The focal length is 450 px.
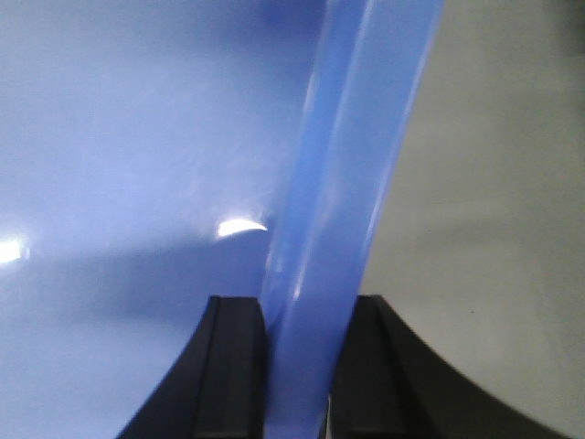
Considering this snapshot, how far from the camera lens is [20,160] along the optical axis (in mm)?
149

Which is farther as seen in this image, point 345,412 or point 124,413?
point 124,413

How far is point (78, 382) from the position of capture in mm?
162

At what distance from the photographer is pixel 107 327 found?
0.527 ft

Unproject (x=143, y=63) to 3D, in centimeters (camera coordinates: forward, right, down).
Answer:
(14.7, -4.8, -4.6)

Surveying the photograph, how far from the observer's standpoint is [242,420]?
68mm

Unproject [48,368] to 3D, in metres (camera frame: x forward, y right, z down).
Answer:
(0.160, -0.085, 0.058)

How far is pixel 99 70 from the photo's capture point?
0.147 m

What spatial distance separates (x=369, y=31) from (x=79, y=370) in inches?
5.88

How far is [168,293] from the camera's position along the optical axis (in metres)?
0.161

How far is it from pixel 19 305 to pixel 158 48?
99mm

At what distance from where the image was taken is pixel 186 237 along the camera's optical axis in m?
0.158

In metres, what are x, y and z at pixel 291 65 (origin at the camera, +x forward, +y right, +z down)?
(0.149, 0.000, -0.046)

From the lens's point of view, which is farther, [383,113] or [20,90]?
[20,90]

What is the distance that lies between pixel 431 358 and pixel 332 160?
0.138 feet

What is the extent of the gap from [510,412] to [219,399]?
44 mm

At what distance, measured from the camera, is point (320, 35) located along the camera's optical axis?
148mm

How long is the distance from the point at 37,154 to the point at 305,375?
116mm

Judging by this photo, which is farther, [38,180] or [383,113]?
[38,180]

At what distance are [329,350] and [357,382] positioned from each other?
1.3cm

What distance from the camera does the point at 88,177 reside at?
0.151 metres
